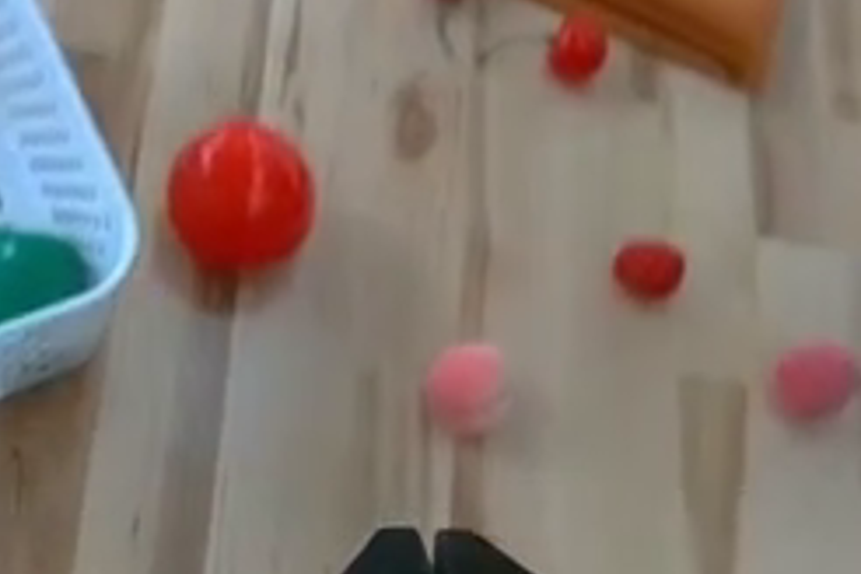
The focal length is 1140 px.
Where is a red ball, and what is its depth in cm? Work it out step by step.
Pixel: (239, 190)
Edges: (216, 126), (262, 265)
Apparent size = sqrt((262 - 216)**2 + (265 - 126)**2) = 146 px
Actual size ~ 5.3 cm
Distance from the camera = focal length * actual size / apparent size = 1140 * 5.3 / 146 = 41.4 cm
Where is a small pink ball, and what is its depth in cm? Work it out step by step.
Pixel: (463, 393)
Edges: (465, 344), (465, 435)
Apparent size = 435 - 344 = 91 px
Actual size ~ 3.4 cm
Distance from the camera = focal length * actual size / apparent size = 1140 * 3.4 / 91 = 42.6 cm
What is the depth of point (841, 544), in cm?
45.6
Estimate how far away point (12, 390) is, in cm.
39.2
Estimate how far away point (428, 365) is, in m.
0.441
